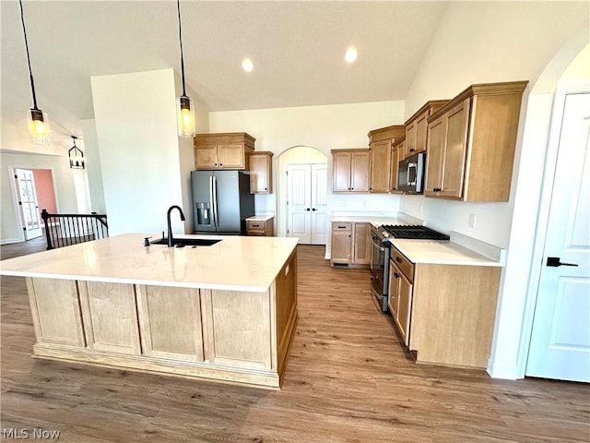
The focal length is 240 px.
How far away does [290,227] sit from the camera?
6.51 metres

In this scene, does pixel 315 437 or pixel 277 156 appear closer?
pixel 315 437

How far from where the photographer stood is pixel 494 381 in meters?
1.86

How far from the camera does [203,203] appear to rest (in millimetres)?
4301

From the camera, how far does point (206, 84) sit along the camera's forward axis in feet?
13.9

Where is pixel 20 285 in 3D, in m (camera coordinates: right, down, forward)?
(-4.39, 1.02, 3.85)

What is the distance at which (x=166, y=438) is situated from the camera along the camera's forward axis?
1.45m

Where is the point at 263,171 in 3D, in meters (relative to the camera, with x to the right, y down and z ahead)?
(-0.65, -1.03, 4.93)

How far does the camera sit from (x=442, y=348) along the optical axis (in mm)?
2033

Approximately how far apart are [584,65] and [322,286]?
3265 millimetres

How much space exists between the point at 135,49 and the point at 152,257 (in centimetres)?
340

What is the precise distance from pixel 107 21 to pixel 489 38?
442 cm

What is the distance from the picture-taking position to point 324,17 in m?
2.99

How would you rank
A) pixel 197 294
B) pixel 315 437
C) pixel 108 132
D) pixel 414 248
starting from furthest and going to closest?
pixel 108 132
pixel 414 248
pixel 197 294
pixel 315 437

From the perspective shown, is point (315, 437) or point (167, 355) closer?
point (315, 437)

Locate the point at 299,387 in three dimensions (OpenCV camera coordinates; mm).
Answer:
(31, 1250, 1816)

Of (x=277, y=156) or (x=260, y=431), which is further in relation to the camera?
(x=277, y=156)

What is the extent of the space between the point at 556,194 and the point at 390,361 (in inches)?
69.5

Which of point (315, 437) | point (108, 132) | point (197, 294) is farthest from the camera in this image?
point (108, 132)

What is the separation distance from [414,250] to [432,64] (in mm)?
2620

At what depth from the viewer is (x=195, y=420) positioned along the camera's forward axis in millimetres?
1567

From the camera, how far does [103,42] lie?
348 cm

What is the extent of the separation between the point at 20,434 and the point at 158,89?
4.25 meters
